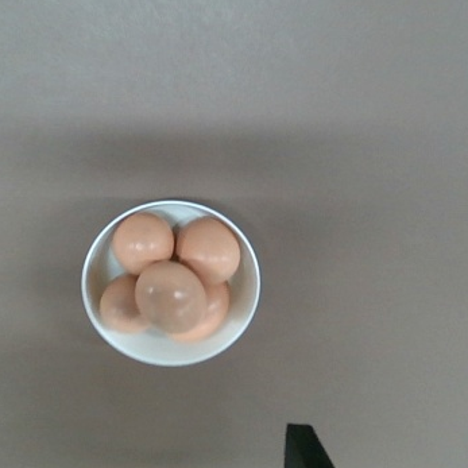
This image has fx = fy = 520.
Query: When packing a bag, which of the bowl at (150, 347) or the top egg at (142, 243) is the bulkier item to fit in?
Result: the bowl
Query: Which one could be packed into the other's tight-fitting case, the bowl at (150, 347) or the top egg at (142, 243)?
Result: the top egg
